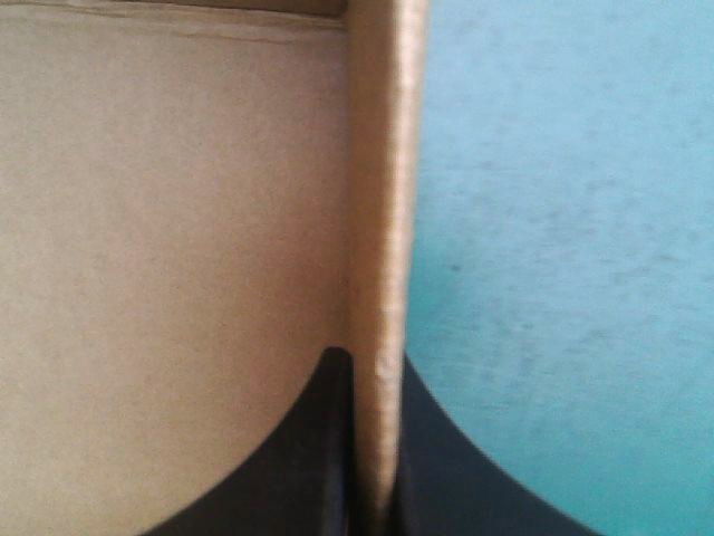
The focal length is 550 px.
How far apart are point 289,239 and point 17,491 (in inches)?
4.86

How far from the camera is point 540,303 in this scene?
17.7 cm

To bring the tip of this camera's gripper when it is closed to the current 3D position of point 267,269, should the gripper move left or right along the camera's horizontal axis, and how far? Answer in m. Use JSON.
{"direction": "left", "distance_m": 0.029}

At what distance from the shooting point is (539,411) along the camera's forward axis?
0.596 feet

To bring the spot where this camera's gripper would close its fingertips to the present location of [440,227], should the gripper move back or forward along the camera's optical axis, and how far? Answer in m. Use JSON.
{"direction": "forward", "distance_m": 0.050}

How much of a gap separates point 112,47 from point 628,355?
183 mm

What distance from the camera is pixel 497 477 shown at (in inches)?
2.86

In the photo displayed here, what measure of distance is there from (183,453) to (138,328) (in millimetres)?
44

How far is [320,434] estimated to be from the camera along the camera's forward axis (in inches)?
3.28

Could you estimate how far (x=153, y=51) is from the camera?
158 millimetres

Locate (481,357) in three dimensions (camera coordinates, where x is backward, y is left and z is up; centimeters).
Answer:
(-17.9, -4.1, -3.7)

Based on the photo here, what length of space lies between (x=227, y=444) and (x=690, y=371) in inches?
5.98

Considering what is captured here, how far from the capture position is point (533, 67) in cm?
16.6

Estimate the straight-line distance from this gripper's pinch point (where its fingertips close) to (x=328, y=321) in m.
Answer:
0.053

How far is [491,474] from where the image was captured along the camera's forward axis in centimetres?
7.4

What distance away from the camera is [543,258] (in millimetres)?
175

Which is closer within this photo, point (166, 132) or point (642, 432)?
point (166, 132)

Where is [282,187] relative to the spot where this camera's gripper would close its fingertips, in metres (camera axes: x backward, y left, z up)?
(-0.043, 0.023, 0.049)

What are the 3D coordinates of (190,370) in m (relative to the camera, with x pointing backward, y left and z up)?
(-0.176, 0.053, -0.041)

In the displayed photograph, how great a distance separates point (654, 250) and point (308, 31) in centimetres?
12.5

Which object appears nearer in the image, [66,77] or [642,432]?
[66,77]

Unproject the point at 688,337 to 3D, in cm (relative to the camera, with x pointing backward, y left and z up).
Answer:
(-17.9, -10.7, -3.1)

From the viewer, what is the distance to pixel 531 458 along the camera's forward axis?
0.603 ft

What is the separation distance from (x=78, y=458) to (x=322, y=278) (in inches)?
3.91
